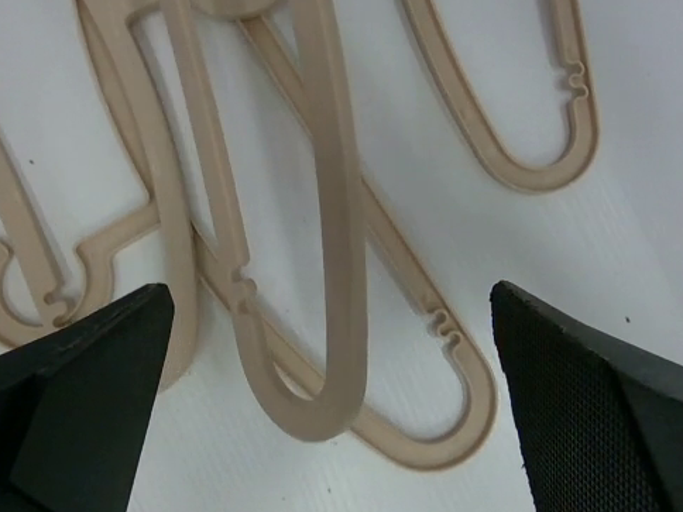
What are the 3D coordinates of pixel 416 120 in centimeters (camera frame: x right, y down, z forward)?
(4.6, -8.2, 33.3)

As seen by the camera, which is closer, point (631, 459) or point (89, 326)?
point (631, 459)

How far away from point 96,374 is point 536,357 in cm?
8.9

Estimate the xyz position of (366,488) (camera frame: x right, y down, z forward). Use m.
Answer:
(0.013, 0.129, 0.312)

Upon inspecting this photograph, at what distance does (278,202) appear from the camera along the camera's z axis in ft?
1.056

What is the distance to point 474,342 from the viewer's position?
0.323 meters

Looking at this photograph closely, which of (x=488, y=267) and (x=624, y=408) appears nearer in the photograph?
(x=624, y=408)

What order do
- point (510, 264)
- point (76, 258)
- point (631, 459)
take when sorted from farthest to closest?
point (510, 264)
point (76, 258)
point (631, 459)

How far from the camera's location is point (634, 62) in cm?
34.7

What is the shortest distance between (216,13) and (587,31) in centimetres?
23.2

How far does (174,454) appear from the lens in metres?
0.306

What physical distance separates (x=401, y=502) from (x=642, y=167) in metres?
0.247

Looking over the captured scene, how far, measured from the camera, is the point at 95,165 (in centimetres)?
31.5

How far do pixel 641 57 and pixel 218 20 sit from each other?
10.50 inches

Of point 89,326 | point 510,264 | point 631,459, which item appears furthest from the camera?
point 510,264

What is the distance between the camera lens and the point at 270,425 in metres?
0.311

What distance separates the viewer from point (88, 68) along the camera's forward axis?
320 mm

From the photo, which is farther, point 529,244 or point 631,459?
point 529,244

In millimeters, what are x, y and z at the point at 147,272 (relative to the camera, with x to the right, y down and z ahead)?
(-111, 10, 313)

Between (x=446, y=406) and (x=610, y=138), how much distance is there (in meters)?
0.192

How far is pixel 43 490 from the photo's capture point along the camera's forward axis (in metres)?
0.087

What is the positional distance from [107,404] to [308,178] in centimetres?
22.9

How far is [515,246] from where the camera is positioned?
1.085ft
